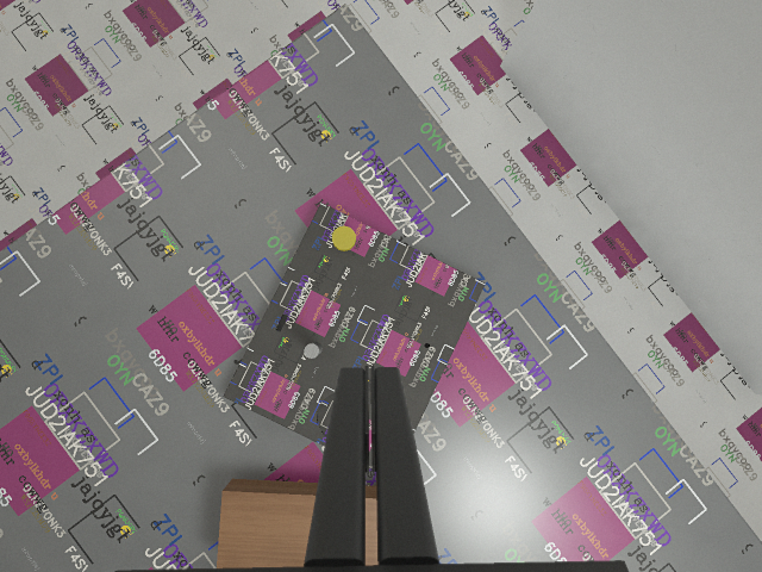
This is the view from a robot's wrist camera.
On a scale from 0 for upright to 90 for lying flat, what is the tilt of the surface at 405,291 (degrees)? 90 degrees
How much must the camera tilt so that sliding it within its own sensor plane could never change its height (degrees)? 4 degrees
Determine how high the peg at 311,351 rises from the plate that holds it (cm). 5 centimeters
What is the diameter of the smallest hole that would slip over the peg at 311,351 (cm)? 1 centimeter
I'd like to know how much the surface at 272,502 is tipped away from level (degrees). 0 degrees
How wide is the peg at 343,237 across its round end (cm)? 2 centimeters
